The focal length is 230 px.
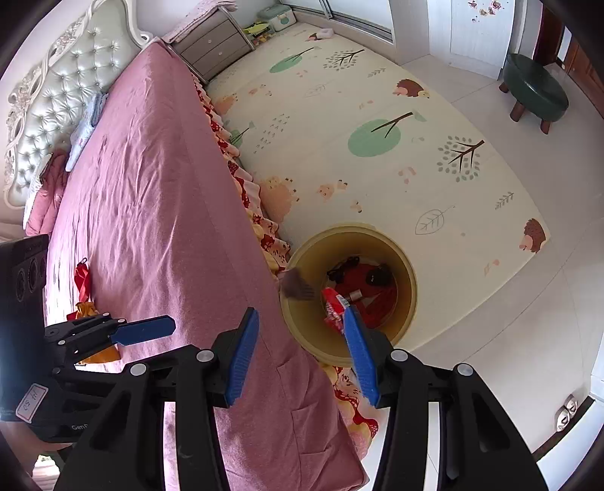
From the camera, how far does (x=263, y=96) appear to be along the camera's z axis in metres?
0.977

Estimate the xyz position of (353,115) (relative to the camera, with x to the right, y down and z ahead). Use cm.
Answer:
(21.2, -55.4, 79.2)

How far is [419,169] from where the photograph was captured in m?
0.678

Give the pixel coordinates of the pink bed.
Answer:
(151,189)

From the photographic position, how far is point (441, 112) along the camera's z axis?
664 mm

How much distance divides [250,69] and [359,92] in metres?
0.769

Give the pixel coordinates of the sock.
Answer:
[296,285]

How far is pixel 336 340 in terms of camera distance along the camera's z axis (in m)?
0.566

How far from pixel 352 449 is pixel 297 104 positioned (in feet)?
3.872

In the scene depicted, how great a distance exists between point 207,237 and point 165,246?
7.6 cm

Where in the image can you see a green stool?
[536, 91]

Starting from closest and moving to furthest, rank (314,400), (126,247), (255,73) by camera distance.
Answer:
1. (314,400)
2. (126,247)
3. (255,73)

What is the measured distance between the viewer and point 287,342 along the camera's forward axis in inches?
15.47

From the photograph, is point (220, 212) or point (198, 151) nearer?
point (220, 212)

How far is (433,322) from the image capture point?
60.6 cm

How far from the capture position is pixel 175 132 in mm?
437

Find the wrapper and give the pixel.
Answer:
[334,308]

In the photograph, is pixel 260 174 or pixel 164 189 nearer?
pixel 164 189

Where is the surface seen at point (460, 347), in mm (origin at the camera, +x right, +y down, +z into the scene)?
(507, 295, 561)

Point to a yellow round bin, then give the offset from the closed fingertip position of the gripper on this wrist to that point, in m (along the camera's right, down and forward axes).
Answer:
(408, 272), offset (0.209, 0.000, 0.288)

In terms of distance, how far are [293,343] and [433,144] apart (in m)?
0.791

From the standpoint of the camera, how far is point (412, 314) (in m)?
0.397
